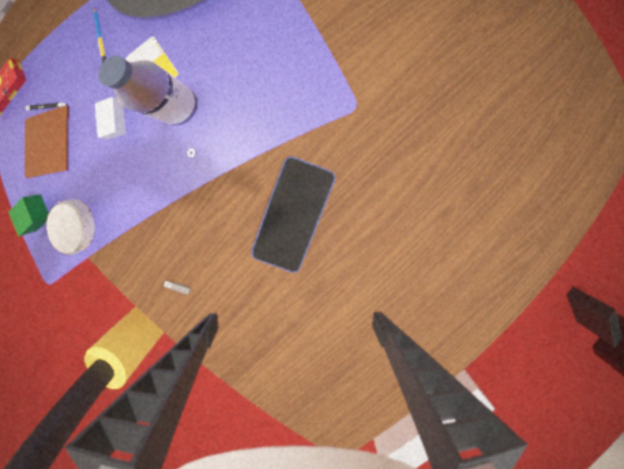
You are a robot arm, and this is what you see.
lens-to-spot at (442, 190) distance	42.9cm
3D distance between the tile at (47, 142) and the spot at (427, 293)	66.2cm
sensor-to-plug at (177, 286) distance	42.5cm
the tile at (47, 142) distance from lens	37.1cm
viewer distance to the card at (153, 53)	36.9cm
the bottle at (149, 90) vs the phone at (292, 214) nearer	The bottle
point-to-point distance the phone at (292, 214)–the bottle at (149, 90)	23.7cm
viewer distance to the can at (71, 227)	37.3cm
